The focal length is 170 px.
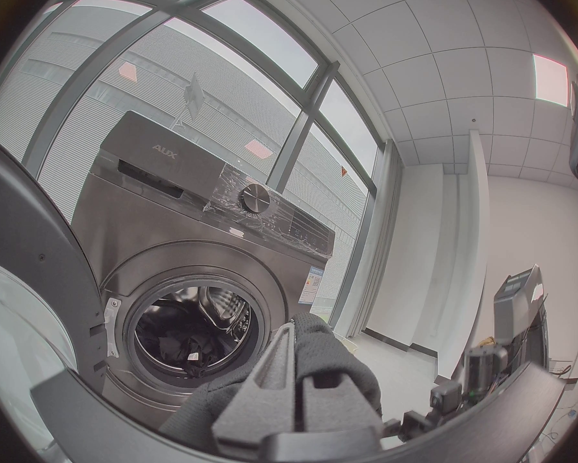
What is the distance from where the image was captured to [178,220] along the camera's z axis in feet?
0.834

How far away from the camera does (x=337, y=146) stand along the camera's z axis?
1651 mm

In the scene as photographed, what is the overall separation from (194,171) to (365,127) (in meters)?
2.553

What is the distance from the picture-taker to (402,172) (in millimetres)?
2536

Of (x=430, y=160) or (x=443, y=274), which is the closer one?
(x=443, y=274)

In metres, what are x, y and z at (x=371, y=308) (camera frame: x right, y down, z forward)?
(1.216, 1.136, 2.148)

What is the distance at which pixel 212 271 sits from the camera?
308 millimetres

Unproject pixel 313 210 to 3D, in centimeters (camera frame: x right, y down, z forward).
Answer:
(22.8, -20.1, 156.0)

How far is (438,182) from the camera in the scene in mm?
2059

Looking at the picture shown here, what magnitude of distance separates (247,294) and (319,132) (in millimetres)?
1647

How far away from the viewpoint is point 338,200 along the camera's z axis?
180.5cm

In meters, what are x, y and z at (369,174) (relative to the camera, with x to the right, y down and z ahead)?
(1.143, -0.832, 2.188)

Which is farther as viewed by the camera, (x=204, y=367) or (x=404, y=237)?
(x=404, y=237)

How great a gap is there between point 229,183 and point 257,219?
8.9 centimetres

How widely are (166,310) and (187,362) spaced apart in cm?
22.7

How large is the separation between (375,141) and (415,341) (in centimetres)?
301.5

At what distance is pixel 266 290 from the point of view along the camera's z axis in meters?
0.385

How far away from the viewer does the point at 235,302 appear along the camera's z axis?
0.656 metres

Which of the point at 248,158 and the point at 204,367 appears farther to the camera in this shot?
the point at 248,158

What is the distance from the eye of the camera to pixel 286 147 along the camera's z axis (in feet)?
4.097

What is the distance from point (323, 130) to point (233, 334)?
5.819 feet

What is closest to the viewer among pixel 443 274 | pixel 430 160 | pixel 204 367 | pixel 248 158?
pixel 204 367

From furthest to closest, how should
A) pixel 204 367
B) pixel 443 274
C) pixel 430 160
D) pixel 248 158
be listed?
pixel 430 160 > pixel 443 274 > pixel 248 158 > pixel 204 367
